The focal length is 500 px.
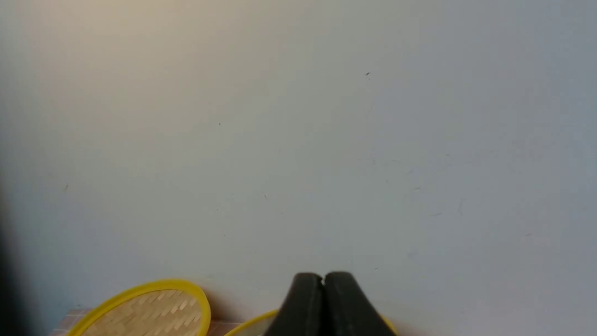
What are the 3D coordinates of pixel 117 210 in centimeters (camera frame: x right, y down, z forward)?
(-30.8, 7.2, 85.8)

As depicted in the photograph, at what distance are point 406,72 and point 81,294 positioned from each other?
75.8 centimetres

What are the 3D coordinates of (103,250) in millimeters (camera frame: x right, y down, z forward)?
(-352, 150, 908)

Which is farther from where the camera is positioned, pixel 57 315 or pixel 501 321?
pixel 57 315

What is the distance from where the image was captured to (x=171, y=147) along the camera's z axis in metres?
0.767

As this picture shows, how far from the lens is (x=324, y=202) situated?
689 mm

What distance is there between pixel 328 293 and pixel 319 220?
23.67 inches

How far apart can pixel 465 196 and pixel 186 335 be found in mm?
475

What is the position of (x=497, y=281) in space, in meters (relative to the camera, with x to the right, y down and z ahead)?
(0.251, 0.144, 0.625)

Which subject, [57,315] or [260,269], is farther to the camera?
[57,315]

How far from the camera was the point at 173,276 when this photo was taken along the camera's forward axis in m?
0.856

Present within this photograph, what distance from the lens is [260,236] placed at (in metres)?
0.752

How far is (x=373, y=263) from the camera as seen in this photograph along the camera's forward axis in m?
0.688

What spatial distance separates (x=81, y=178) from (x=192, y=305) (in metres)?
0.295

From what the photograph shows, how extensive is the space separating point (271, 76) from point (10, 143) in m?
0.551

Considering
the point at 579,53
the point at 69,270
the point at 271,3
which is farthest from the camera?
the point at 69,270

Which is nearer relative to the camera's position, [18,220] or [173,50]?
[173,50]

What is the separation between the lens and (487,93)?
55.8 centimetres

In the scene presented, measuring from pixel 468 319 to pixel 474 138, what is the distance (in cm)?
24.8

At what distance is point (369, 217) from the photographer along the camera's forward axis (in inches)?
26.27

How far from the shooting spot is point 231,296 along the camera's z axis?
0.813 metres

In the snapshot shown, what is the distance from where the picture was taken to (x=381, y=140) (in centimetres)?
62.7

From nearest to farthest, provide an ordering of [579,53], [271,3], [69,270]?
[579,53] < [271,3] < [69,270]
